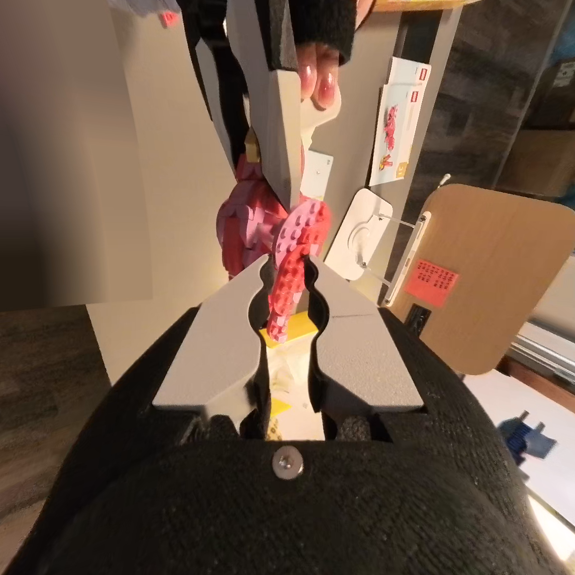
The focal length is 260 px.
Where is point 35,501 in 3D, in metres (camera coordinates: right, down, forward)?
(-1.225, 1.028, 1.320)

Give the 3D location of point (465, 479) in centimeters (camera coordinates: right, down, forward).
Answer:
(3.4, 3.7, 5.2)

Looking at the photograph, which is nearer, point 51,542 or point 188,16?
point 51,542

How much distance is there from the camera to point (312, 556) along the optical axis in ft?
0.13

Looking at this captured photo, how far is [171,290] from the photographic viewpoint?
488 millimetres

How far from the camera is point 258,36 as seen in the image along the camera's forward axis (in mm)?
105

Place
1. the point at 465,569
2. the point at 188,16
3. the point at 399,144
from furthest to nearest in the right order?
the point at 399,144 > the point at 188,16 > the point at 465,569

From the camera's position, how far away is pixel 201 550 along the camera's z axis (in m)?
0.04

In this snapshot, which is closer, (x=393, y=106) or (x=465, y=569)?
(x=465, y=569)

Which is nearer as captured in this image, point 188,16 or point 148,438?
point 148,438

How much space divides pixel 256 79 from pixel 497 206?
20.27 inches

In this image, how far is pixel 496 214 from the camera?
0.46 meters

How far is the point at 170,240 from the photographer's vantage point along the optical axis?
0.45 meters

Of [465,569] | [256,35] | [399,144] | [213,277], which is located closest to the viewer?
[465,569]

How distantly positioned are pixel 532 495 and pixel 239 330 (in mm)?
915

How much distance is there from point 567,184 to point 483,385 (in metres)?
3.12

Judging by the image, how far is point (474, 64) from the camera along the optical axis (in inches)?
61.11

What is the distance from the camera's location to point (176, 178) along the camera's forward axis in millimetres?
406

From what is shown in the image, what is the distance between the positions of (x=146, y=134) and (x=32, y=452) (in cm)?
156.7

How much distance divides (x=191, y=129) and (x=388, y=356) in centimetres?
43.7

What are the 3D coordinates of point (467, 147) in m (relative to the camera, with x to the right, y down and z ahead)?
(1.323, -1.035, 1.887)

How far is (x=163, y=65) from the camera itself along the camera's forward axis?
0.34 metres

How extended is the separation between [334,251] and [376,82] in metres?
0.36
